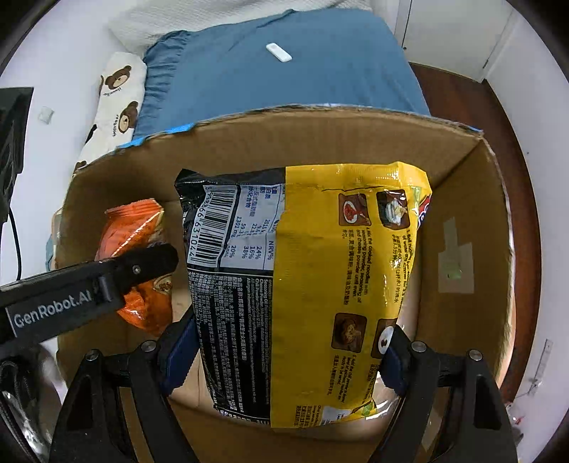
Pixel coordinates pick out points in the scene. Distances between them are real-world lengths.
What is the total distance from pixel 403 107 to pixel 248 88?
530mm

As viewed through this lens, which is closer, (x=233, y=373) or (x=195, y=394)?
(x=233, y=373)

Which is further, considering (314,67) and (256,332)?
(314,67)

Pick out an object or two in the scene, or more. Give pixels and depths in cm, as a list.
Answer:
- yellow noodle pack (338, 285): 7.4 cm

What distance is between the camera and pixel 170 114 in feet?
2.287

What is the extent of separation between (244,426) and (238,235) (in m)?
0.209

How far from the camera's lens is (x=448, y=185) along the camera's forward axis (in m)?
0.114

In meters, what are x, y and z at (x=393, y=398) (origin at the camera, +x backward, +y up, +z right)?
(-0.144, -0.142, 0.100)

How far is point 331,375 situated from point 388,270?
0.157 ft

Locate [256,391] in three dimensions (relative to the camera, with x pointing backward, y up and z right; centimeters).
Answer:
(-8.2, -6.6, -1.2)

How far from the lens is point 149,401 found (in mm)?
42

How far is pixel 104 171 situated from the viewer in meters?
0.151

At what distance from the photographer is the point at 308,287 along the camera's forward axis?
2.99 inches

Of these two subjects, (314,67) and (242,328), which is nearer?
(242,328)

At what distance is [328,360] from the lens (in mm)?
76

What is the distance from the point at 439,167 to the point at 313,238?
113mm

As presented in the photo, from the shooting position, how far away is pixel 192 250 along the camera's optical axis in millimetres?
85

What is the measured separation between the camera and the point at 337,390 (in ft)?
0.251
